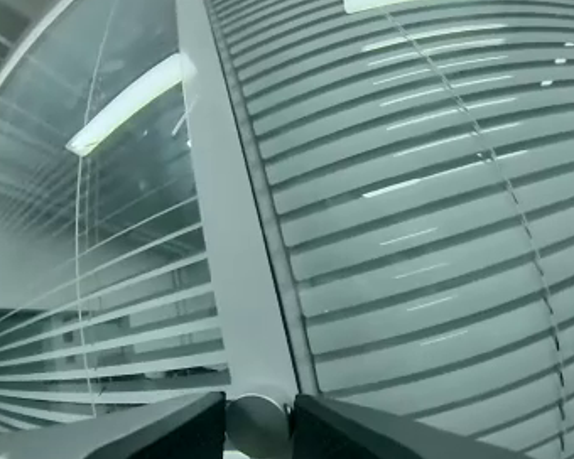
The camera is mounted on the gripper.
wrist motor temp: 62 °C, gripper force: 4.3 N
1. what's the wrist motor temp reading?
The wrist motor is at 62 °C.
2. Need the closer of the spot at pixel (297,102) and the spot at pixel (115,417) to the camera.
spot at pixel (115,417)
3. I'd like to know how much farther the spot at pixel (303,326) is than the small round knob at (254,424) from where the camera is. (Unit: millimetres) Just the number.
38
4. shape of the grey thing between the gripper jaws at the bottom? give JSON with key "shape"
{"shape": "round"}
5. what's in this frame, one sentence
A gripper's dark jaws point at glass panels with blinds behind them, split by a pale frame post, with a ceiling light reflected in the glass.
6. What's the distance between the spot at pixel (297,102) and the small round knob at (254,424), in millimetres? Just the number.
208
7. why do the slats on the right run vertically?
They don't, they run roughly horizontally.
